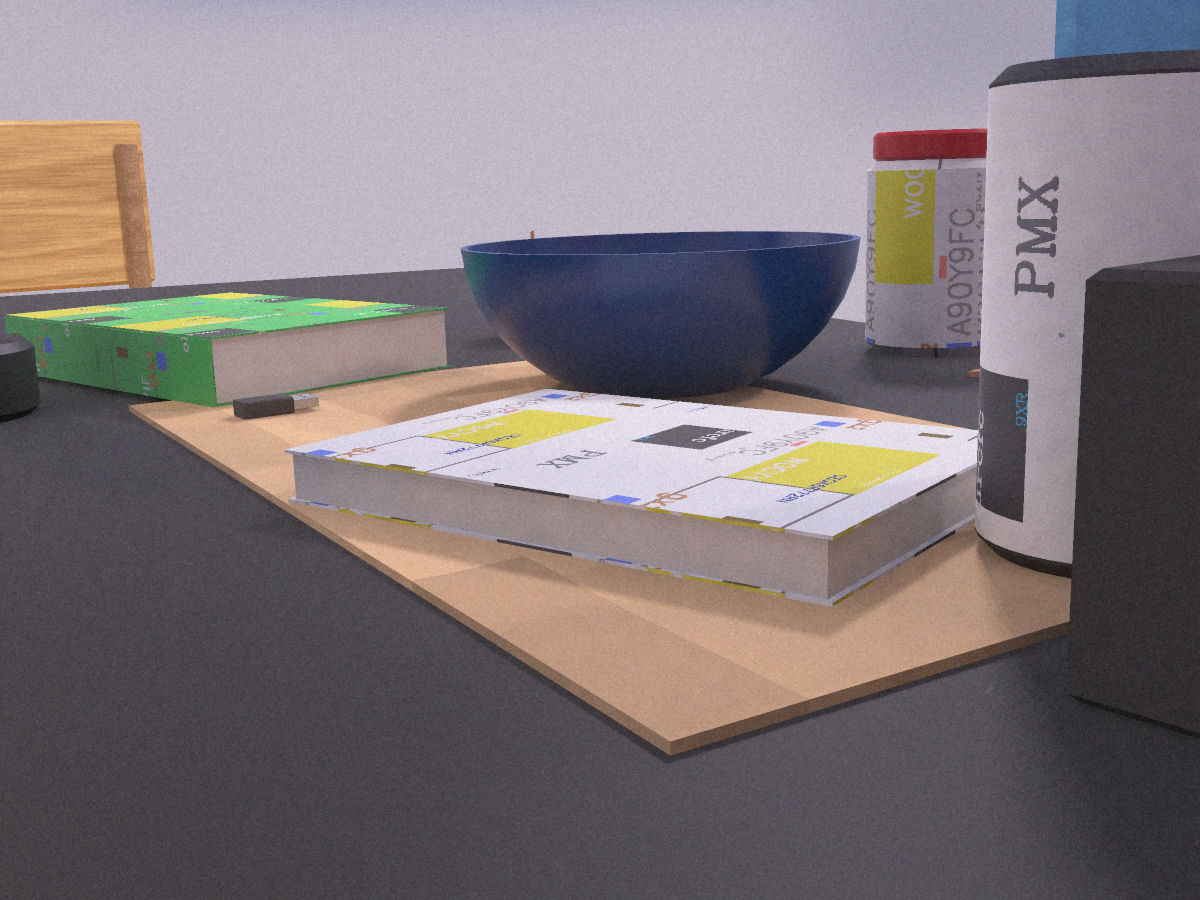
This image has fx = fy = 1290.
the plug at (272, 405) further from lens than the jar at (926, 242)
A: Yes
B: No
B
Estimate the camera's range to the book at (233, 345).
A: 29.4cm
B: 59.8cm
B
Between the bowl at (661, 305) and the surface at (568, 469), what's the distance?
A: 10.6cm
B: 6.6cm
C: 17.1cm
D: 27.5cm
C
